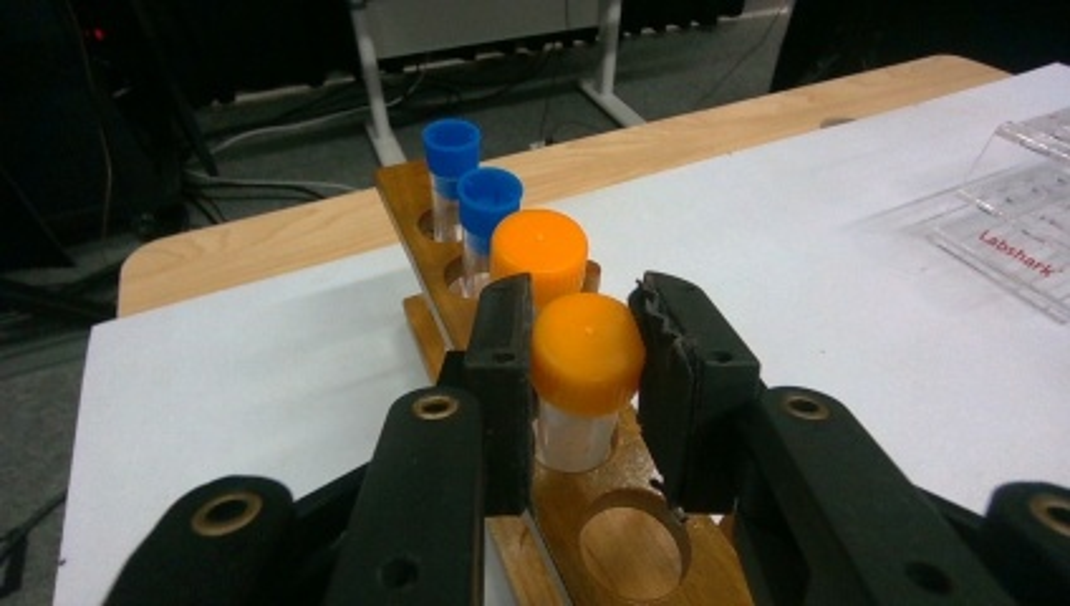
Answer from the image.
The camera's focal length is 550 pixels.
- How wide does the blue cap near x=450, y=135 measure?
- 0.6 inches.
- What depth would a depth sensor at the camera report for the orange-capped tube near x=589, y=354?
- 3.4 inches.
